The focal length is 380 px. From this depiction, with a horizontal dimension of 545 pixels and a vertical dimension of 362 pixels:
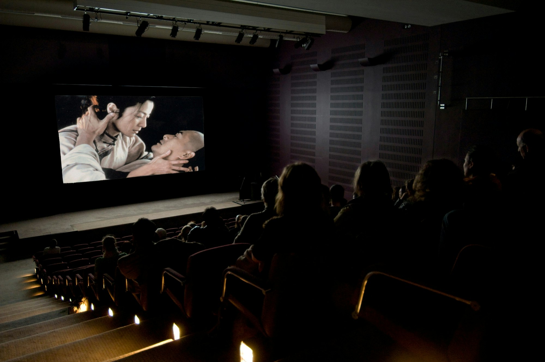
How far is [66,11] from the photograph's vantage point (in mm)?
7098

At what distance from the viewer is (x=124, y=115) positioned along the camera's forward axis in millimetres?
8930

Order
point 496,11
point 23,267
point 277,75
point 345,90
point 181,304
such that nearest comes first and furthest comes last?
point 181,304
point 496,11
point 23,267
point 345,90
point 277,75

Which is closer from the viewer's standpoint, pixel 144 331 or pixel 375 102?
pixel 144 331

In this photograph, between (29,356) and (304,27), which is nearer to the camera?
(29,356)

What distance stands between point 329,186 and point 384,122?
2.21m

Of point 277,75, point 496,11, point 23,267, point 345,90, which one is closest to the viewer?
point 496,11

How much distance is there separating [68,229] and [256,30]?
561cm

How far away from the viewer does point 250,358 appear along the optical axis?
6.68 feet

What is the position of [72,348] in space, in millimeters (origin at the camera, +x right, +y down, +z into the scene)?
(-1321, 1107, 2525)

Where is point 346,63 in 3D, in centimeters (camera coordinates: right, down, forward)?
(161, -255, 829)

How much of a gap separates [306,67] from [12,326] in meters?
7.73

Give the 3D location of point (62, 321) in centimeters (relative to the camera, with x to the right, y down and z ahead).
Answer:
(-198, 133, 360)

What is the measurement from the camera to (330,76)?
28.5 feet

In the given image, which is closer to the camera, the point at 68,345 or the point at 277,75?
the point at 68,345

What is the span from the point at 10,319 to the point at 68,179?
5.02 meters

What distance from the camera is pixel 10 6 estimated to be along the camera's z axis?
677 cm

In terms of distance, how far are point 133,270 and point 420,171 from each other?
7.29ft

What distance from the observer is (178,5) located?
6.02 m

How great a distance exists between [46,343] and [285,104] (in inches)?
321

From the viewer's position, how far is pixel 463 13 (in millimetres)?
5570

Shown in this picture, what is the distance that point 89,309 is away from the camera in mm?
4414

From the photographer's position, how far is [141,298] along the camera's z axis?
300 cm
